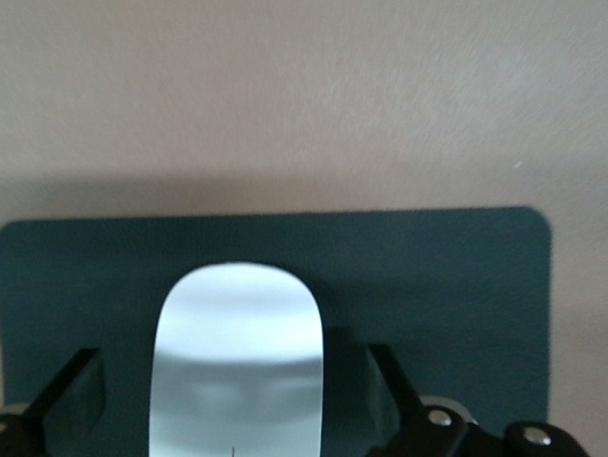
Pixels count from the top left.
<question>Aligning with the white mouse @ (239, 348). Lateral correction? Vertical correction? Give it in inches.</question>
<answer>right by 0.1 / up by 0.3</answer>
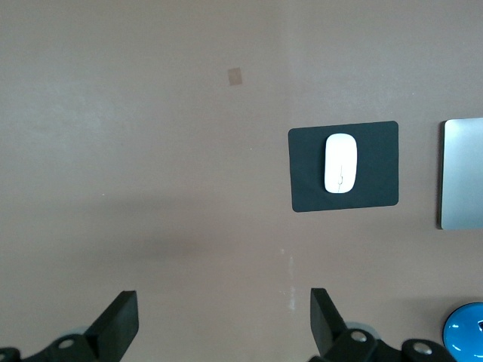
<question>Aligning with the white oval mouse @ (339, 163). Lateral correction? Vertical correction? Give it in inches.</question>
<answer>right by 7.4 / up by 2.7</answer>
